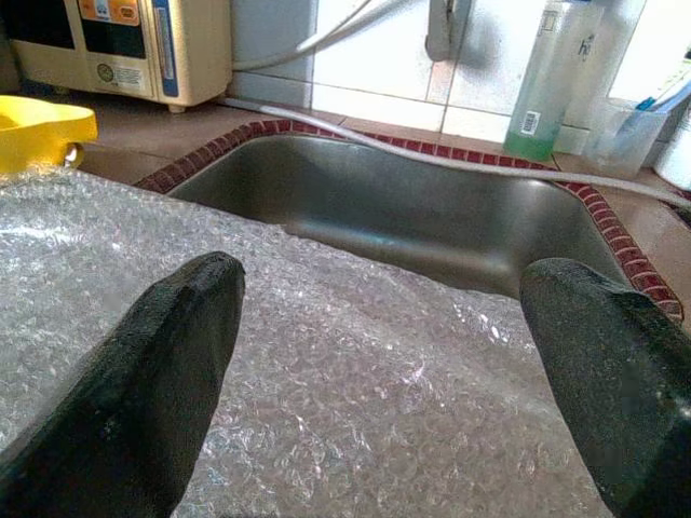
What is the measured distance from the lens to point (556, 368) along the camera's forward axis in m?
0.087

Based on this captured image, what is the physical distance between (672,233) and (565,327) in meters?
0.393

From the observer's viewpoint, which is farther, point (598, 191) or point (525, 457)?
point (598, 191)

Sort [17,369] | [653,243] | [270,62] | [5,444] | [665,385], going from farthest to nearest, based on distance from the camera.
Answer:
[270,62], [653,243], [17,369], [5,444], [665,385]

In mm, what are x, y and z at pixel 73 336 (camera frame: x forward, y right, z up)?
(172, -108, -34)

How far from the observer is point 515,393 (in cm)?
16.4

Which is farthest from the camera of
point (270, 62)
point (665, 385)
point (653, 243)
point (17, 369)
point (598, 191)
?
point (270, 62)

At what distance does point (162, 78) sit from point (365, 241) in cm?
30.4

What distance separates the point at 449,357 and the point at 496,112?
1.529 feet

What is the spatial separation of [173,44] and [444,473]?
47.2 cm

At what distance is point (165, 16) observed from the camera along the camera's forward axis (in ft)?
1.431

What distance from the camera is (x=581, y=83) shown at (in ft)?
1.649

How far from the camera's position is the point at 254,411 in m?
0.151

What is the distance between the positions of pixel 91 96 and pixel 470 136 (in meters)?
0.481

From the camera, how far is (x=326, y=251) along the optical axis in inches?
9.32

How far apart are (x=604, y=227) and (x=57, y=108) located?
1.530 feet

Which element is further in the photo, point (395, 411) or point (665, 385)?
point (395, 411)

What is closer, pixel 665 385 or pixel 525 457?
pixel 665 385

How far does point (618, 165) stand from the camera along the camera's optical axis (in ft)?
1.597

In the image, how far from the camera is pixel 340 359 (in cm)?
17.1

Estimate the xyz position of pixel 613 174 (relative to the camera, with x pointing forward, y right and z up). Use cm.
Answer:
(49.2, 31.0, 8.8)

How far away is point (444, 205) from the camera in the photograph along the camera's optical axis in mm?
533

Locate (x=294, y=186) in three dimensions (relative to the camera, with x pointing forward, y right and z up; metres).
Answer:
(0.565, -0.064, 0.084)
